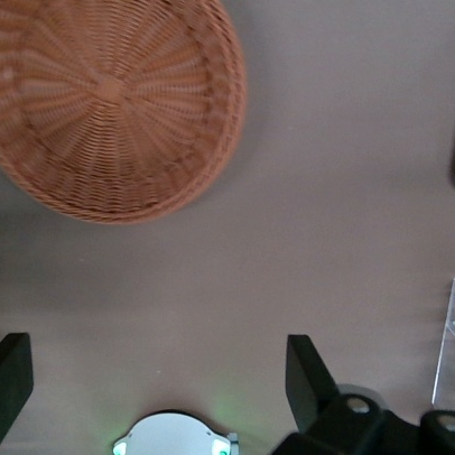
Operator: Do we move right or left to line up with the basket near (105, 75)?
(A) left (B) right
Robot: A
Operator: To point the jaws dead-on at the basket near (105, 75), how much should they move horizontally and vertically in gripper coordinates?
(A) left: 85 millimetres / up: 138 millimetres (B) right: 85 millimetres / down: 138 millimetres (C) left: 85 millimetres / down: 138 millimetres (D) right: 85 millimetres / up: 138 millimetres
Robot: A
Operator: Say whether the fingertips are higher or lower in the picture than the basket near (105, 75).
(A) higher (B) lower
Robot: B
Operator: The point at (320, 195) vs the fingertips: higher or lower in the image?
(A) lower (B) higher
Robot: B
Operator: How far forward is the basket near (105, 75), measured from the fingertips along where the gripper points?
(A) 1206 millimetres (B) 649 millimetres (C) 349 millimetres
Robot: C
